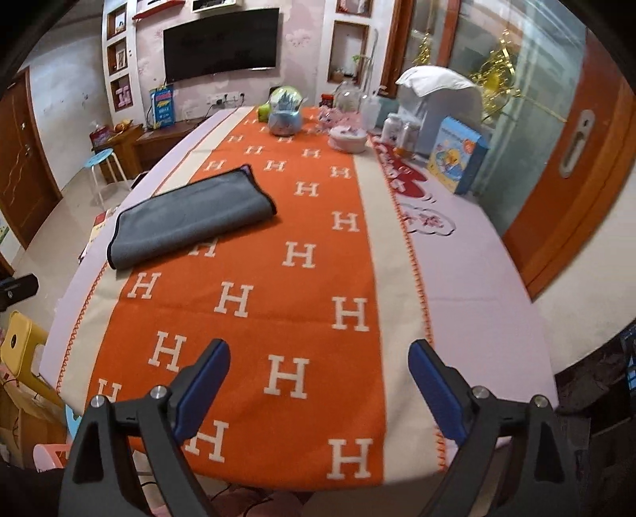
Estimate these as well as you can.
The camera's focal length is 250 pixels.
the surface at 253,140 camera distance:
605 mm
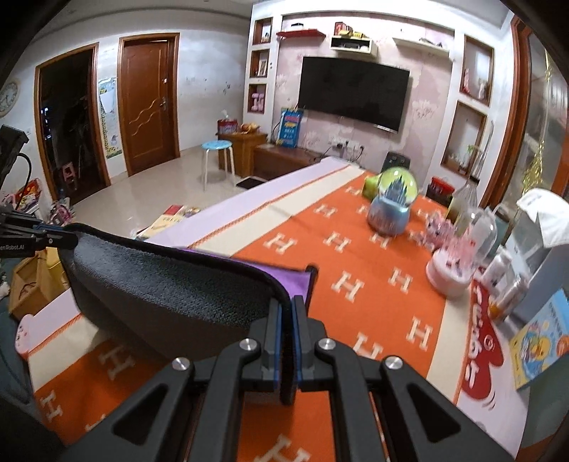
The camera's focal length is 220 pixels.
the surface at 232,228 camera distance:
440 mm
